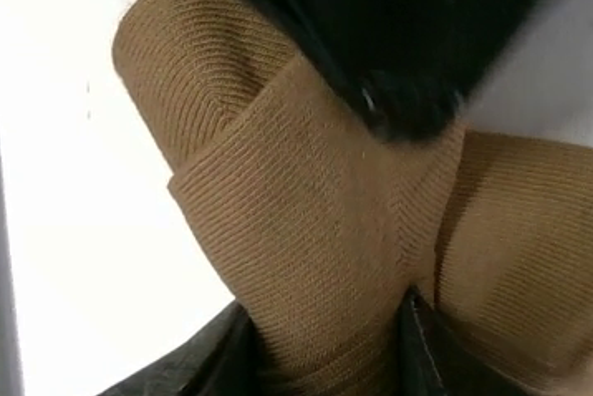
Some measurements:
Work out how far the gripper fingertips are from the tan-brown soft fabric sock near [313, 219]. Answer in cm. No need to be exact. 4 centimetres
